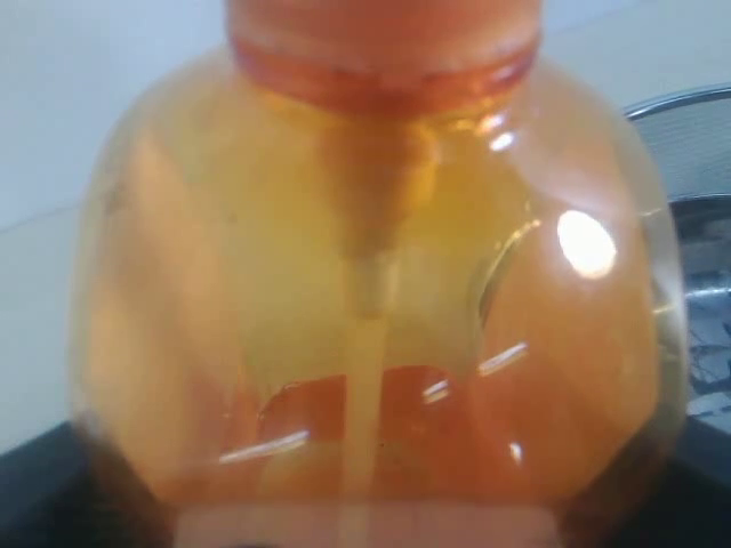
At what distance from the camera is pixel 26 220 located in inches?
18.41

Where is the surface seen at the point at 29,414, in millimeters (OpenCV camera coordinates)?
(-187, 93, 318)

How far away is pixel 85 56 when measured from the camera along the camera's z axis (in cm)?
39.1

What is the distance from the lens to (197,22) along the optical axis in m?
0.391

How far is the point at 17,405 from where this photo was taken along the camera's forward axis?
325 millimetres

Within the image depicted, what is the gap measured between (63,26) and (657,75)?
1.317ft

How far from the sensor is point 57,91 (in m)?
0.404

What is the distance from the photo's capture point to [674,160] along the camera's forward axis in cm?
26.7

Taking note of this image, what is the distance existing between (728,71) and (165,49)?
382 mm

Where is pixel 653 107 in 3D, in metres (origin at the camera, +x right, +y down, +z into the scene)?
(0.132, -0.064, 0.257)

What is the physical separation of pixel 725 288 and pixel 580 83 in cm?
23.8

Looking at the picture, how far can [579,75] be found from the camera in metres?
0.414

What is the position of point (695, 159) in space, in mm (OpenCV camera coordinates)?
(156, -42, 266)

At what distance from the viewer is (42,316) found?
37.5 centimetres

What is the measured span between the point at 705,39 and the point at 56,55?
45.4cm

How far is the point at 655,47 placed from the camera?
1.357ft

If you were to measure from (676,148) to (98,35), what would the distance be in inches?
14.14

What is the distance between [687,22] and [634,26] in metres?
0.036
